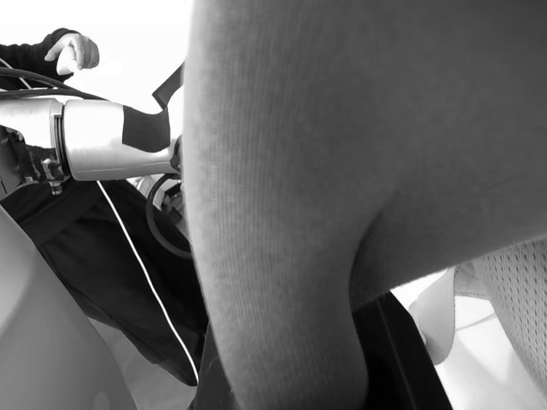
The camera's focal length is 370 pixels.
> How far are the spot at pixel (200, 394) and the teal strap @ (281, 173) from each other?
The straight-line distance between the spot at pixel (200, 394) and the teal strap @ (281, 173) is 4.0 cm.
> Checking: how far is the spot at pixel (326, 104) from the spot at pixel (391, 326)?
The distance separating the spot at pixel (326, 104) and the spot at pixel (391, 326) is roughly 3.9 cm.
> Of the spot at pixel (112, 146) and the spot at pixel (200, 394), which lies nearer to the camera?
In this photo, of the spot at pixel (112, 146) and the spot at pixel (200, 394), the one closer to the camera is the spot at pixel (200, 394).
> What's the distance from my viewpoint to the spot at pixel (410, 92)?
The depth at the spot at pixel (410, 92) is 5.3 cm.
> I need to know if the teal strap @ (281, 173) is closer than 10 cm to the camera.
Yep
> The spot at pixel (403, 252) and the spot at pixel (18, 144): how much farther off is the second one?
The additional distance from the camera to the spot at pixel (18, 144), beyond the spot at pixel (403, 252), is 21.0 cm.
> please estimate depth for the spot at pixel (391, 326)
The spot at pixel (391, 326) sits 6.3 cm from the camera.
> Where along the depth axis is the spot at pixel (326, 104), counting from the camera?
Measured from the camera, the spot at pixel (326, 104) is 5.0 cm away.
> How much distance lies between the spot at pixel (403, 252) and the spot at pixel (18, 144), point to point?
The 3D distance between the spot at pixel (403, 252) and the spot at pixel (18, 144) comes to 30.4 cm.
